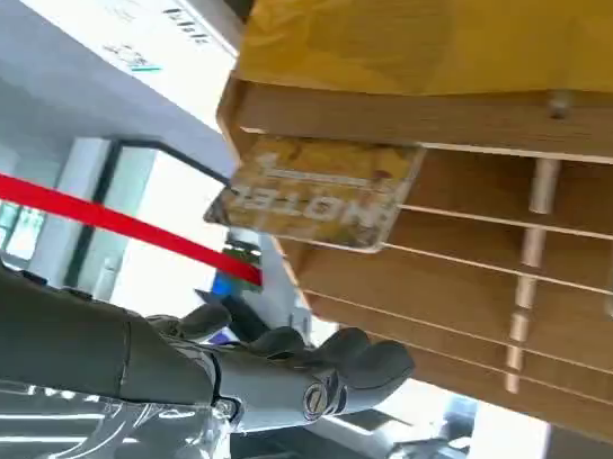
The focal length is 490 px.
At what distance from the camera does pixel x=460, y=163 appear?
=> 15.5 centimeters from the camera.
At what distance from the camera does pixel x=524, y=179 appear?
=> 14.6 centimeters from the camera.
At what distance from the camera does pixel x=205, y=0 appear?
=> 17.1 centimeters from the camera.
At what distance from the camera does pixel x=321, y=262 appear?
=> 23.7 centimeters from the camera.
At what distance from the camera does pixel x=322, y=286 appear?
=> 23.2 centimeters from the camera.
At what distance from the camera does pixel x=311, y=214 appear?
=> 12.8 centimeters from the camera.
